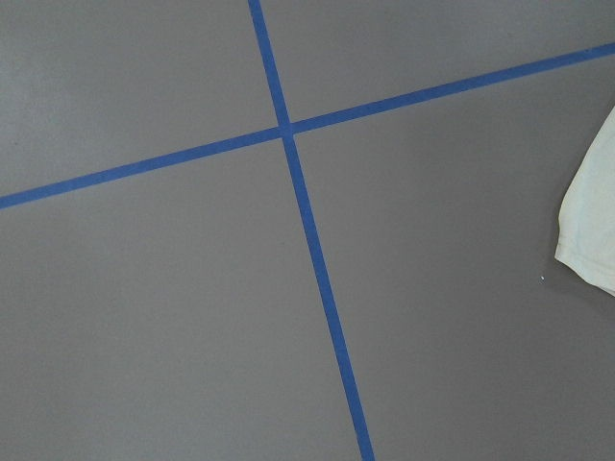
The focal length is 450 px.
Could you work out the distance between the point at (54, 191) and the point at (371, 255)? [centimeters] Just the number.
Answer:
28.0
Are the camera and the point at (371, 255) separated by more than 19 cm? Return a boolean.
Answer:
True
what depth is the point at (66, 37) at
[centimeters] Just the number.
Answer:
40.2
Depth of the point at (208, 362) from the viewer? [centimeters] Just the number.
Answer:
37.1
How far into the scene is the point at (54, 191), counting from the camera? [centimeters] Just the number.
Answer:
38.8
